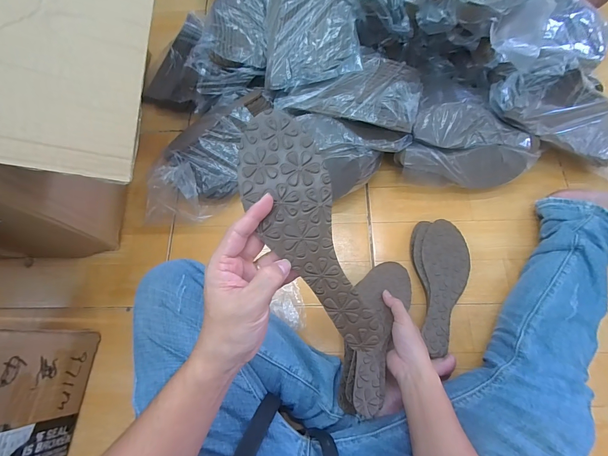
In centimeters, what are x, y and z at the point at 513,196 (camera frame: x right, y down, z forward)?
(42.0, -6.3, 63.3)

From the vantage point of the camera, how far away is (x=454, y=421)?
0.387 m

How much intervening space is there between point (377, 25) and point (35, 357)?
779 millimetres

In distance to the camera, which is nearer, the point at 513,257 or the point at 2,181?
the point at 2,181

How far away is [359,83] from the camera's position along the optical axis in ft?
1.826

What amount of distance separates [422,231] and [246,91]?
0.461m

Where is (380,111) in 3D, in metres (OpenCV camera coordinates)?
(0.130, -0.200, 0.540)

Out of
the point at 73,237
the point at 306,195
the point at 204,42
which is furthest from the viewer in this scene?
the point at 204,42

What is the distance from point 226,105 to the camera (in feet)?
2.192

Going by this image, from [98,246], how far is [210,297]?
46.3cm

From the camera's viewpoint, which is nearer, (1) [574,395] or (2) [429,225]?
(1) [574,395]

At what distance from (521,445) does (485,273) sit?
0.949 ft

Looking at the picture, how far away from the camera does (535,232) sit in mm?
599

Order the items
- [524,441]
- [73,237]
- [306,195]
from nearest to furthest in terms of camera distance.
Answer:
[306,195]
[524,441]
[73,237]

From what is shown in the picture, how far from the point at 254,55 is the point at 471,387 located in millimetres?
671

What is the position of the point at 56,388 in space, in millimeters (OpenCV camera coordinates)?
(-382, 248, 486)

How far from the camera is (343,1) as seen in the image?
0.563 meters

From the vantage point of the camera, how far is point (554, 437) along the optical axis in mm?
372

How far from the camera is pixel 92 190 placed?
53.7 cm

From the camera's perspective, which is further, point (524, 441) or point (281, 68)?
point (281, 68)

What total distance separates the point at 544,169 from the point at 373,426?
1.988 ft

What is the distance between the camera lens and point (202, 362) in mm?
258

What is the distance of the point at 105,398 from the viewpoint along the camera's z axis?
575mm
